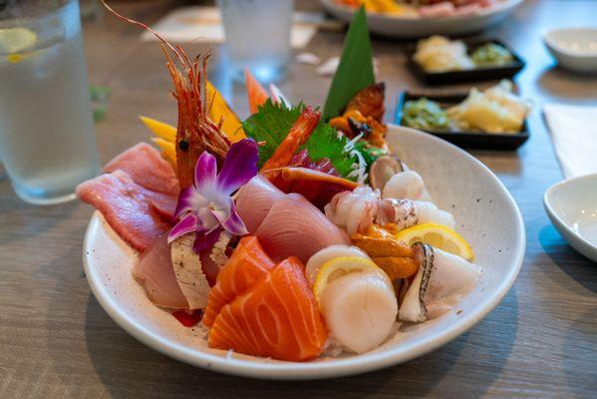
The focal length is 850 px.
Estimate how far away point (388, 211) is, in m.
0.469
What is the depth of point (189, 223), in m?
0.446
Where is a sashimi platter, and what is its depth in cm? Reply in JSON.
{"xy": [295, 229], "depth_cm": 44.2}
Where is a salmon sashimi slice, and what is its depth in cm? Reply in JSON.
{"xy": [273, 318], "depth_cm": 40.5}
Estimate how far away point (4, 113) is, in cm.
54.3
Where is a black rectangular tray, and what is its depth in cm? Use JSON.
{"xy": [463, 136], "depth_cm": 62.8}
